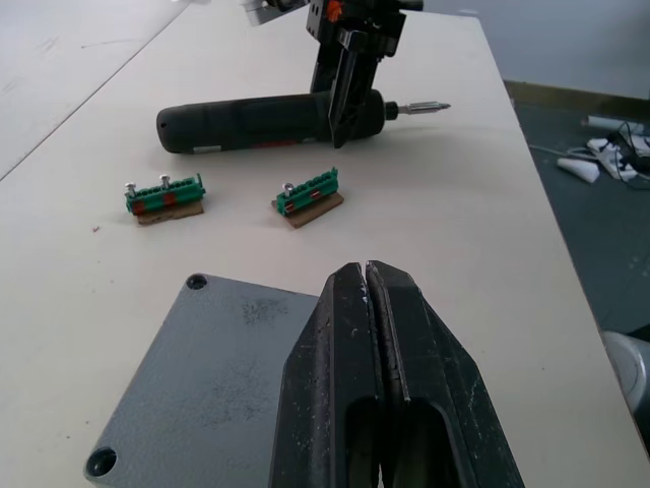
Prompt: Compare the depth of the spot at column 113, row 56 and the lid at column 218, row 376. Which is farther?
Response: the spot at column 113, row 56

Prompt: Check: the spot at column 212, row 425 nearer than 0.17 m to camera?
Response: yes

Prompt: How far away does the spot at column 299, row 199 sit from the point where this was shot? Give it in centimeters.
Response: about 23.5 cm

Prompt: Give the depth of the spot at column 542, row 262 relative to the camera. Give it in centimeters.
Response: about 22.6 cm

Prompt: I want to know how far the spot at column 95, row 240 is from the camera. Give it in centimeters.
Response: about 22.2 cm

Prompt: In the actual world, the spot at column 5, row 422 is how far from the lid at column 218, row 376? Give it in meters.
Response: about 0.100 m

